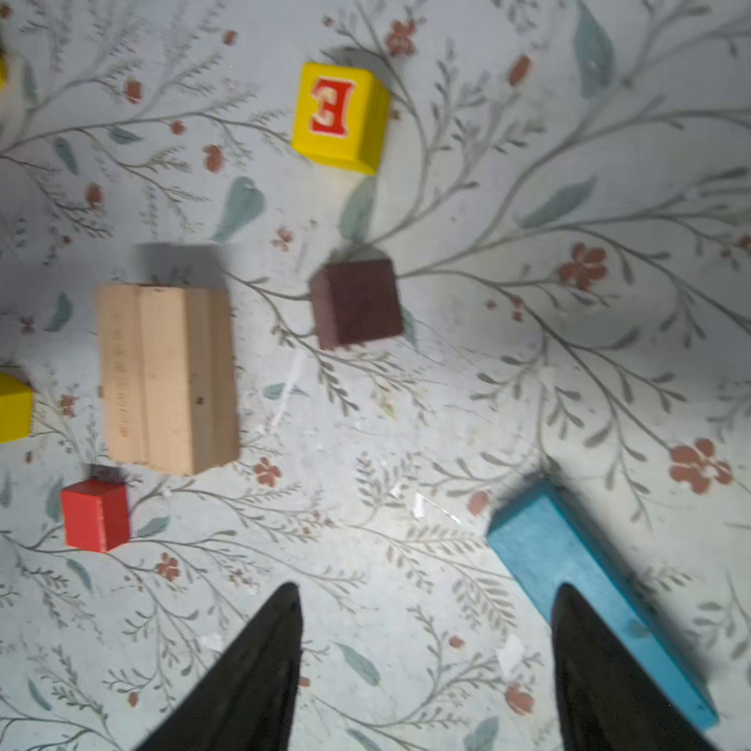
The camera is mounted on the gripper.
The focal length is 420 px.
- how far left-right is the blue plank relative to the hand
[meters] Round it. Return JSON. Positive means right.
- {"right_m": 0.04}
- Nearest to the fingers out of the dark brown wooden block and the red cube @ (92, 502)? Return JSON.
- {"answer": "dark brown wooden block"}
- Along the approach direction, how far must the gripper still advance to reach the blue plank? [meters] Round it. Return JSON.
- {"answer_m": 0.05}
